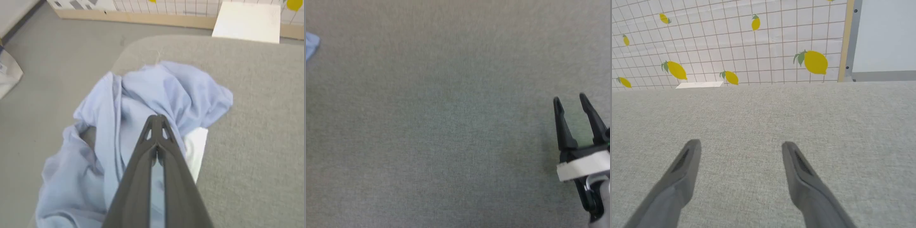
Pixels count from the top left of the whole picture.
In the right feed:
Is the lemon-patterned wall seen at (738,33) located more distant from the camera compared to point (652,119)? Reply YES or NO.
YES
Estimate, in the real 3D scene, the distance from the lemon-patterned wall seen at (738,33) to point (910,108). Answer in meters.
0.654 meters
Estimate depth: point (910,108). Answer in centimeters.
24.0 centimeters
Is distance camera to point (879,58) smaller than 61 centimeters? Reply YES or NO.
NO
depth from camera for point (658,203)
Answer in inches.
2.7 inches
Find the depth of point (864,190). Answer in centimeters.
15.5 centimeters
